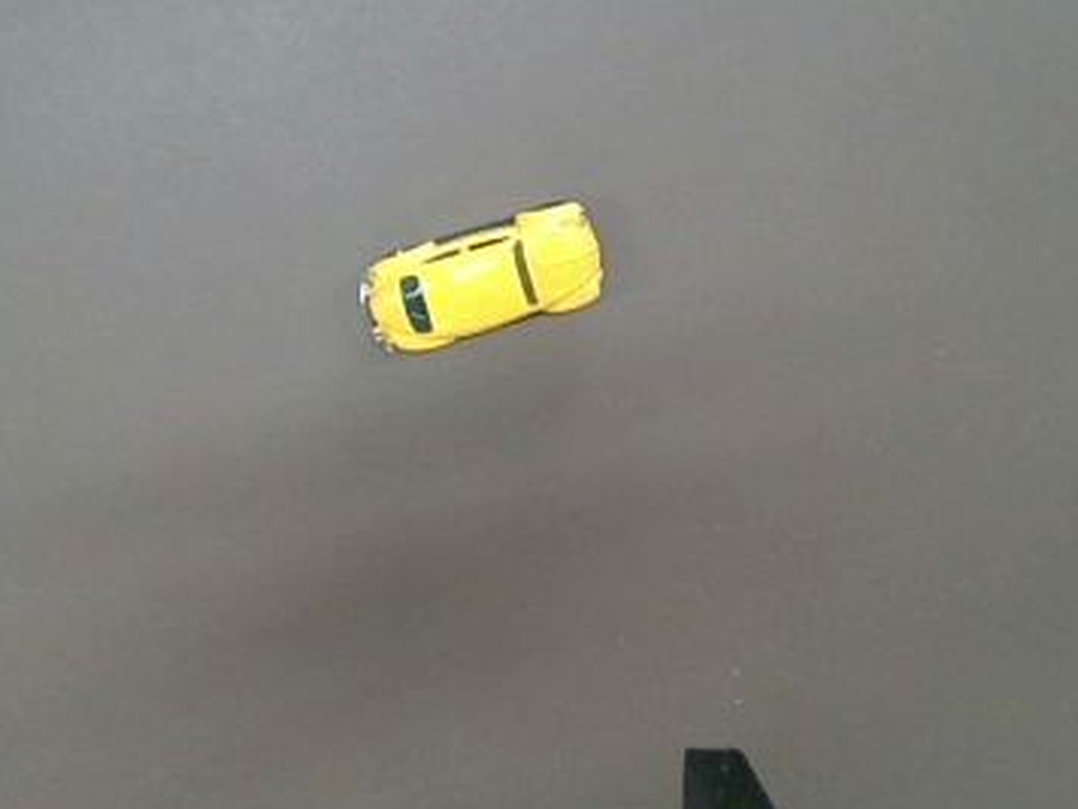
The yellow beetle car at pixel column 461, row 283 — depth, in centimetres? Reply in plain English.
Looking through the camera, the yellow beetle car at pixel column 461, row 283 is about 51.5 centimetres away.
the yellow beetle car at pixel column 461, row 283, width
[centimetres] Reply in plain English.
To fit around the yellow beetle car at pixel column 461, row 283, the fingers should spread 4.3 centimetres.
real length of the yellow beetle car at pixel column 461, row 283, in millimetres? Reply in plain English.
The actual length of the yellow beetle car at pixel column 461, row 283 is close to 109 millimetres.
